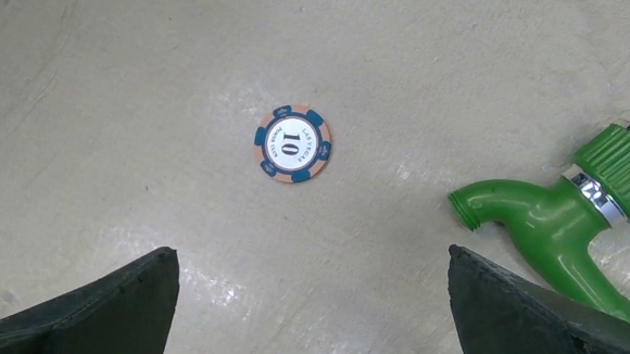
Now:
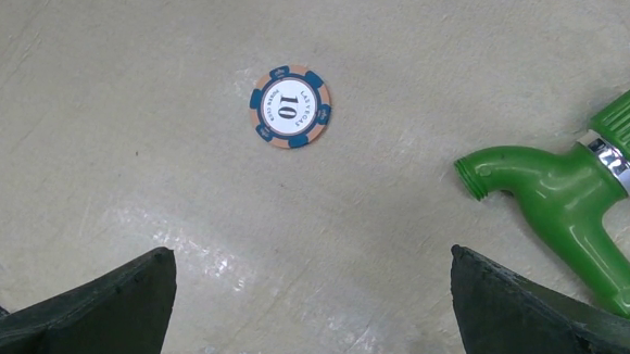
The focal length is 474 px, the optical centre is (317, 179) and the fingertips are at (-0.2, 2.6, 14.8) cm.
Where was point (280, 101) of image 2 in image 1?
[283, 138]
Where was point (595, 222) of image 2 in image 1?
[582, 250]
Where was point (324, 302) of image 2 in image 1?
[327, 329]
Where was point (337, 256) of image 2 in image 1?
[339, 285]
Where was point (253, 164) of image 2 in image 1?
[258, 198]
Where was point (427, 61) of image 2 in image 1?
[421, 100]
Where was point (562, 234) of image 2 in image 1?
[551, 262]
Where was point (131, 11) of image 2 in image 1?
[142, 54]
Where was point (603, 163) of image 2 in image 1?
[586, 196]
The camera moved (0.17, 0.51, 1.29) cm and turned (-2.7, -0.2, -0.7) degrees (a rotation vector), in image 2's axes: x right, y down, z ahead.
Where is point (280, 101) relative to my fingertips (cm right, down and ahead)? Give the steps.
Same point in image 1: (283, 138)
Lens distortion: small
Without the rotation = (283, 138) rotated by (2.7, 0.2, 0.7) degrees = (285, 115)
Shift in y = 115 - 101 = 14 px
Pixels from centre = 115 - 179 = -64 px
Depth = (focal length · move down - pixels from centre · move ahead) / shift = (474 · 0.51 - (-64) · 1.29) / 14 = (241.74 - (-82.56)) / 14 = 324.3 / 14 = 23.2 cm
Right of the camera = (x - centre x) · depth / focal length = (280 - 317) · 23.2 / 474 = -1.8 cm
Down from the camera = (y - centre y) · depth / focal length = (101 - 179) · 23.2 / 474 = -3.8 cm
Offset = (right, down, depth) - fingertips = (-1.8, -3.8, 23.2) - (-0.2, 2.6, 14.8) = (-1.6, -6.4, 8.4) cm
Between the fingers? no
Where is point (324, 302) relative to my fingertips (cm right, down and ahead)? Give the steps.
Same point in image 1: (327, 329)
Lens distortion: small
Without the rotation = (327, 329) rotated by (2.7, 0.2, 0.7) degrees = (327, 305)
Shift in x = 327 - 324 = 3 px, too small to triangulate
Estimated depth ≈ 22.5 cm
Right of the camera = (x - centre x) · depth / focal length = (324 - 317) · 22.5 / 474 = 0.3 cm
Down from the camera = (y - centre y) · depth / focal length = (302 - 179) · 22.5 / 474 = 5.8 cm
Offset = (right, down, depth) - fingertips = (0.3, 5.8, 22.5) - (-0.2, 2.6, 14.8) = (0.5, 3.2, 7.7) cm
Between the fingers? no
